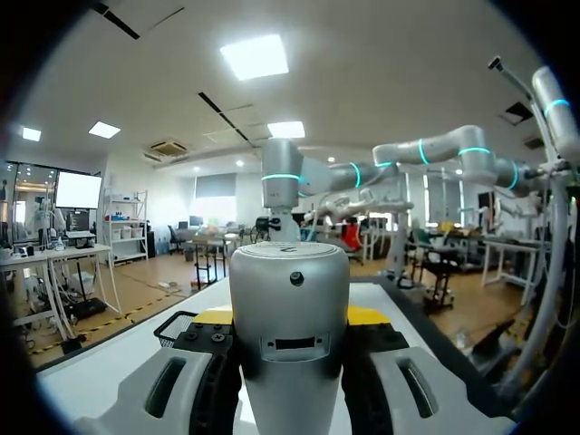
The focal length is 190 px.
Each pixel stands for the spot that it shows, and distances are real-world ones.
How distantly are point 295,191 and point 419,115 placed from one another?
3.011 meters

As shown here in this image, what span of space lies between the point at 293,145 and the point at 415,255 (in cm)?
250.2

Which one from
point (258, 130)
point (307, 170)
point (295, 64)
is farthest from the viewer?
point (258, 130)

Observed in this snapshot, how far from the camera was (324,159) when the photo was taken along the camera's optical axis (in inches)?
175.16

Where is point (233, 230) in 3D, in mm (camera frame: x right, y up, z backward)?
(-1520, -174, -4629)

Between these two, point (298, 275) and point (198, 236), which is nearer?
point (298, 275)

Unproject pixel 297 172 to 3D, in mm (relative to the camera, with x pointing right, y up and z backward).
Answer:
(9, 135, -498)

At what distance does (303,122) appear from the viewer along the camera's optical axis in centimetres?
292.9

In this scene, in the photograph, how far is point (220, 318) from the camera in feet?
0.264

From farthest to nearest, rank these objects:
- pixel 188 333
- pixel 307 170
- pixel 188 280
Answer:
pixel 188 280 > pixel 307 170 > pixel 188 333

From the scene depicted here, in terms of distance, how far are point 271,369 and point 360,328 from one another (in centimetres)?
4.3

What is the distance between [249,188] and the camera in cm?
491.6

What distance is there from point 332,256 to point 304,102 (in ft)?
9.286

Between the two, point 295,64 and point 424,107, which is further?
point 424,107

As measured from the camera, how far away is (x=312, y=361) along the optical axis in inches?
2.53

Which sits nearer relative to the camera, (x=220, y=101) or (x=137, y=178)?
(x=220, y=101)

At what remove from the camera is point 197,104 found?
2.089 metres

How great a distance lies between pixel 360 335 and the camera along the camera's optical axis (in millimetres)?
68

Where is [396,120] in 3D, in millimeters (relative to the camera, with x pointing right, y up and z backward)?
(1652, 1678, -2459)

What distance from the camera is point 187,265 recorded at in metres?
3.707

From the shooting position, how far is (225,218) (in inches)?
194.60

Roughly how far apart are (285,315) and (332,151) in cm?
433.2

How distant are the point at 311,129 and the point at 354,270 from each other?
9.104 ft
